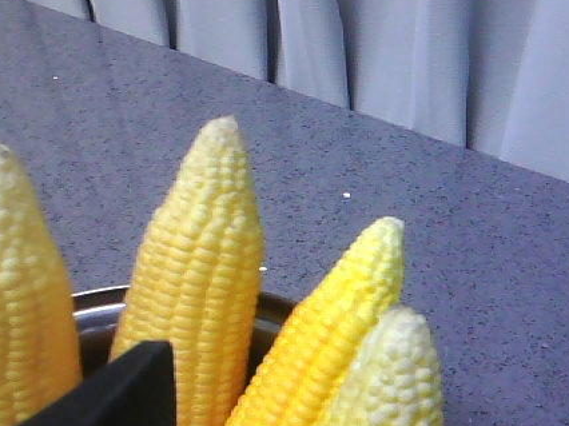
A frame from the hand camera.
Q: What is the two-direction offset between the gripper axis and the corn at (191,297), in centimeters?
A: 5.9 to the left / 2.5 down
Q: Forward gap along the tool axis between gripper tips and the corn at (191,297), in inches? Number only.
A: 3.4
